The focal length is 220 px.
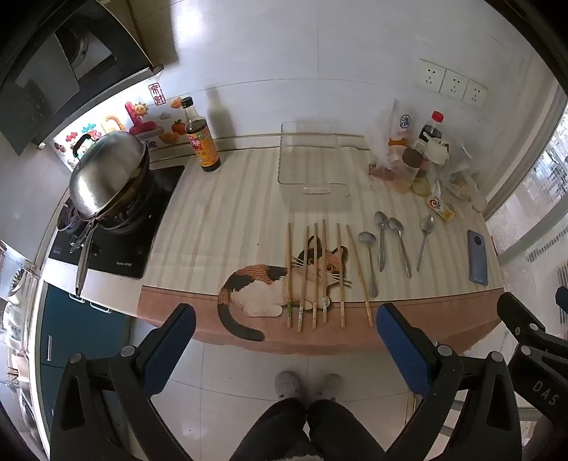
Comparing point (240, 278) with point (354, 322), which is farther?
point (240, 278)

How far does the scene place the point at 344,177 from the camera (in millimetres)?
564

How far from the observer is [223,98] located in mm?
496

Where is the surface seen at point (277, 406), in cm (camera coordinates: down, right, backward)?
(65.9, -4.5, -67.2)

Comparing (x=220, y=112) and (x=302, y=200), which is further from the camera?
(x=220, y=112)

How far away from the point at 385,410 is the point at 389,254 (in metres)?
1.025

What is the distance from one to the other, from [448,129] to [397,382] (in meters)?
1.225

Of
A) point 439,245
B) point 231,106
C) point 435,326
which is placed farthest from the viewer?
point 231,106

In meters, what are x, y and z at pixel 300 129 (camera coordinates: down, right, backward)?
(-0.336, 0.034, -0.591)

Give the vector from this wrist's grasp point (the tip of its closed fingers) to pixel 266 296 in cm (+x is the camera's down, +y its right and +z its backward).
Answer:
(7.8, -4.5, -28.9)

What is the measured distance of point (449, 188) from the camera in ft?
1.648

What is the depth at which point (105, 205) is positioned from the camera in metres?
0.387

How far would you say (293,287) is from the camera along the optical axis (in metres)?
0.425

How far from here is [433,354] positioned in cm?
6.3

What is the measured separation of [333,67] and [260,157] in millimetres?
345

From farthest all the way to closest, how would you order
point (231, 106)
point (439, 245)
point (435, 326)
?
point (231, 106)
point (439, 245)
point (435, 326)

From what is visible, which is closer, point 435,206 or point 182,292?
point 182,292

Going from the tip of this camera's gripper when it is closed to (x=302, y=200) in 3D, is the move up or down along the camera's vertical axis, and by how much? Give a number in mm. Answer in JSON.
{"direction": "up", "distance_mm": 124}

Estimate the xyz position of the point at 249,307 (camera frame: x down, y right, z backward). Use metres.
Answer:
(0.132, -0.077, -0.411)

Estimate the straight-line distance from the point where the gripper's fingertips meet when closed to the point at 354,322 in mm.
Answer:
311

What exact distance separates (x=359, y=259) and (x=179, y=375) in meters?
1.217

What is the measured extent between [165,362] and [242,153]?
0.666 meters

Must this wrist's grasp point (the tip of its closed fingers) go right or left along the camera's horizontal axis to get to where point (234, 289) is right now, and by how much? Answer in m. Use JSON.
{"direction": "left", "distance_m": 0.112}

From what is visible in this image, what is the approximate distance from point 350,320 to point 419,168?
1.325ft

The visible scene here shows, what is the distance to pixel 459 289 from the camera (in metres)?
0.391

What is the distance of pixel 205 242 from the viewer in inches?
19.16

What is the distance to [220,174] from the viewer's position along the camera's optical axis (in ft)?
1.960
